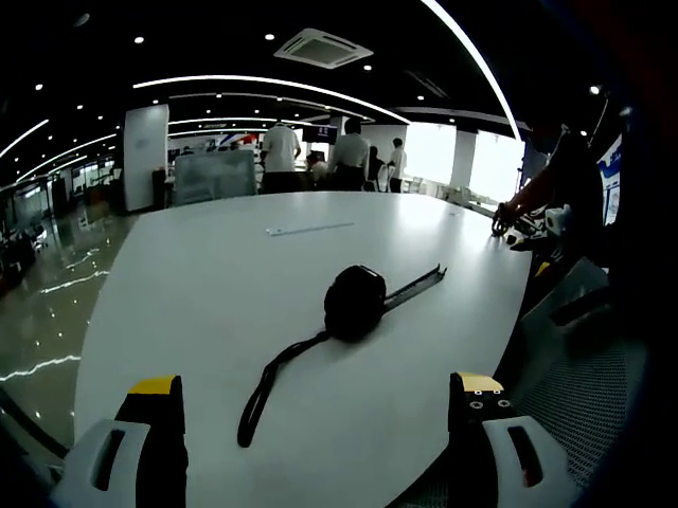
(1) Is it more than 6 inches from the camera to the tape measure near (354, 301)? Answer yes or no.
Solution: yes
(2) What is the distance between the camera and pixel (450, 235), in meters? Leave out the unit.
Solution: 0.738
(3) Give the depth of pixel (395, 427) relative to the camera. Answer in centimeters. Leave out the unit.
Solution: 17.6
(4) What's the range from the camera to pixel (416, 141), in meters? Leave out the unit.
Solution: 5.583
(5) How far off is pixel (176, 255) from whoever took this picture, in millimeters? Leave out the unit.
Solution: 447
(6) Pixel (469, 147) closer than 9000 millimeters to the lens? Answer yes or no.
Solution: yes
